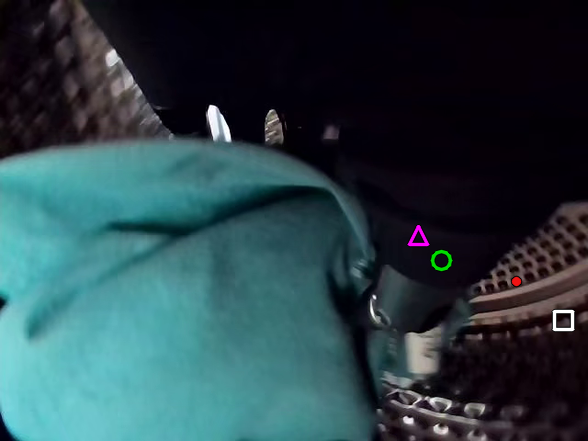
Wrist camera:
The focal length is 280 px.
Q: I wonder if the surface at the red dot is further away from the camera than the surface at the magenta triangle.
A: yes
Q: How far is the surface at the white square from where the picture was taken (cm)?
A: 30.5
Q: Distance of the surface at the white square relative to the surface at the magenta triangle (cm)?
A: 35.8
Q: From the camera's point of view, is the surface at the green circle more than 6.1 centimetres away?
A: yes
